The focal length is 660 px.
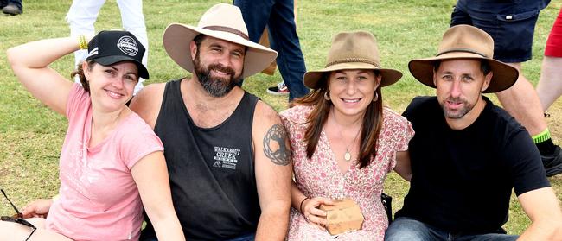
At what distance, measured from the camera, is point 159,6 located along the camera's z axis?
10117 millimetres

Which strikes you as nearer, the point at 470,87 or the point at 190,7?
the point at 470,87

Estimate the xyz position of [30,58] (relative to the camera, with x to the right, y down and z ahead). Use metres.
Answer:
(-1.11, -0.27, 2.91)

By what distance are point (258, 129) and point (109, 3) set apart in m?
8.05

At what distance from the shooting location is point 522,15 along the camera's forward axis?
4004 mm

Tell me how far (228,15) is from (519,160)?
4.65 feet

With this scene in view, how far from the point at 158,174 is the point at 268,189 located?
49 centimetres

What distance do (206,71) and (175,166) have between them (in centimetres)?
44

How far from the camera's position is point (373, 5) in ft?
33.6

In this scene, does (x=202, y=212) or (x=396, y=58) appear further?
(x=396, y=58)

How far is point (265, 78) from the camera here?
6.51 meters

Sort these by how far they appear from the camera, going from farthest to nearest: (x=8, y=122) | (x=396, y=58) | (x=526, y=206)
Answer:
(x=396, y=58) > (x=8, y=122) > (x=526, y=206)

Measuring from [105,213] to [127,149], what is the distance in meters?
0.31

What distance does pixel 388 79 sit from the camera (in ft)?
10.1

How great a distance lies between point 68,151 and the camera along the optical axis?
2.83 metres

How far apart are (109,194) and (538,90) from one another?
321 centimetres

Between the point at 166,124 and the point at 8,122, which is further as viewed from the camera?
the point at 8,122

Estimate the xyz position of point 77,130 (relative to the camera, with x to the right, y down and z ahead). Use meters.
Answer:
(-0.87, 0.04, 2.83)

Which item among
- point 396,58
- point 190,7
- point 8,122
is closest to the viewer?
point 8,122

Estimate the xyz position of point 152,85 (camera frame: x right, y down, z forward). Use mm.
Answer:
(-594, -164, 3053)

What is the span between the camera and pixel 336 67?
2.91 metres

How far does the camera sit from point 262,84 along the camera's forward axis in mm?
6320

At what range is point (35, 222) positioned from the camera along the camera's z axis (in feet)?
9.75
